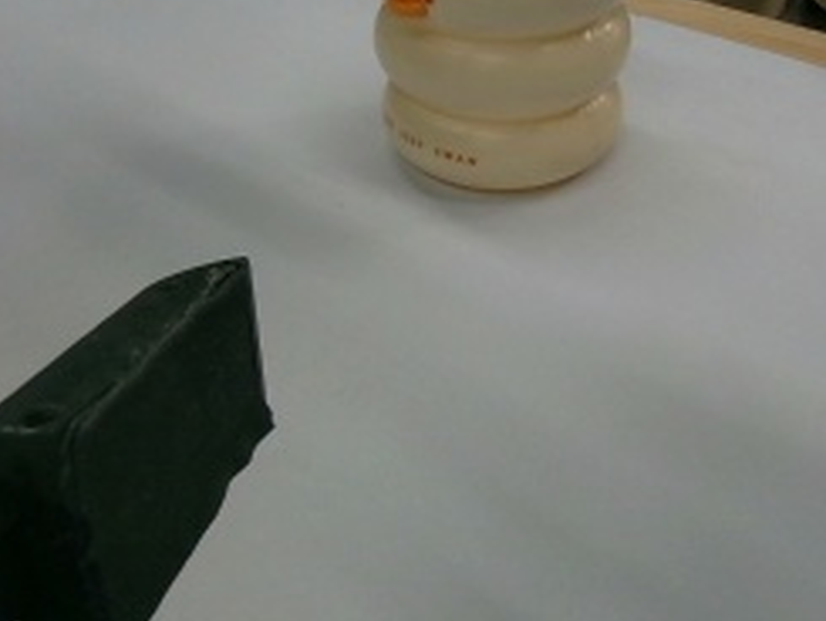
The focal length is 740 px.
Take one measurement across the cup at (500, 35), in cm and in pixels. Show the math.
Actual size ≈ 9.6 cm
Edges: (375, 35), (628, 35)
Size in the image = 628 - 375 = 253 px
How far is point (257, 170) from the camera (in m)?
0.312
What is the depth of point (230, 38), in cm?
41.3
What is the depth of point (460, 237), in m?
0.278
